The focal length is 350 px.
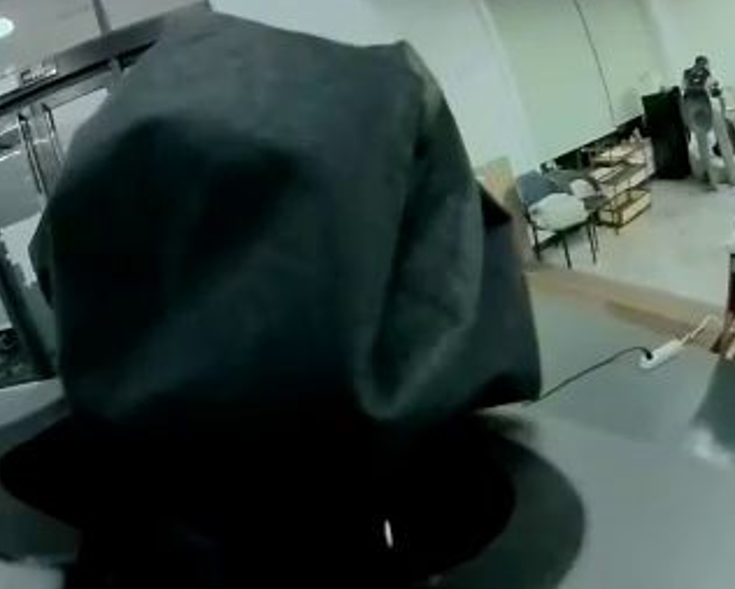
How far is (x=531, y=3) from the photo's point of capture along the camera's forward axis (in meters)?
2.944

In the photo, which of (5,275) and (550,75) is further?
(550,75)

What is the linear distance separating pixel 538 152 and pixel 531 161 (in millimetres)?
242

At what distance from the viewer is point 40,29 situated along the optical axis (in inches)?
59.99

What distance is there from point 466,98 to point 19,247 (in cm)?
413.3

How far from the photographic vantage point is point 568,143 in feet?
11.535

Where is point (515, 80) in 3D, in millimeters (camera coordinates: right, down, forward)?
(1488, -1866, 2942)

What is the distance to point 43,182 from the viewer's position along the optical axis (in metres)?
1.958

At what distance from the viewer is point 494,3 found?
9.115 ft

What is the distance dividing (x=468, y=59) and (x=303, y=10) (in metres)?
1.509

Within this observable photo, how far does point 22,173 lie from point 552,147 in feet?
16.563

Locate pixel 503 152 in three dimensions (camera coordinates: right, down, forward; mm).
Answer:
(1285, -1211, 3085)

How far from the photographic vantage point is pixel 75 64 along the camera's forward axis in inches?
67.48

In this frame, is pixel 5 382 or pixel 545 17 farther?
pixel 545 17

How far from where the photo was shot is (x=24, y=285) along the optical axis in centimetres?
212.8

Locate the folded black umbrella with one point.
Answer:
[287, 247]

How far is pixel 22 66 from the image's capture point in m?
1.557
